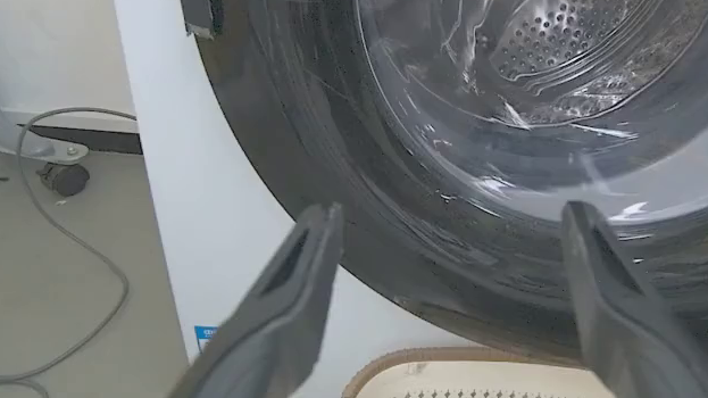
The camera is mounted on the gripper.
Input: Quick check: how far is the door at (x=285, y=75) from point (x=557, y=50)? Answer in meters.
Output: 0.214 metres
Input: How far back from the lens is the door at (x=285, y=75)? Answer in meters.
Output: 0.377 metres
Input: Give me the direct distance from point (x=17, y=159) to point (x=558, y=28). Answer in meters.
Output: 1.000 metres
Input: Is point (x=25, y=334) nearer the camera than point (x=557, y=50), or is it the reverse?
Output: point (x=557, y=50)
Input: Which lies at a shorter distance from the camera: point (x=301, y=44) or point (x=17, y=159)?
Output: point (x=301, y=44)
